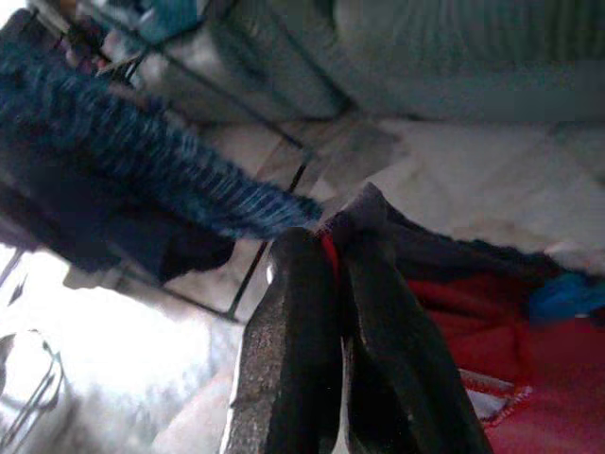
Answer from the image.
d_depth(pixel (213, 434), pixel (350, 235)): 75.4 centimetres
pixel (422, 78) / pixel (350, 235) distance: 65.8 centimetres
larger camera distance pixel (232, 221) or pixel (115, 427): pixel (115, 427)
more distant of pixel (422, 78) / pixel (173, 68): pixel (173, 68)
measured depth of pixel (118, 433): 100.3 centimetres
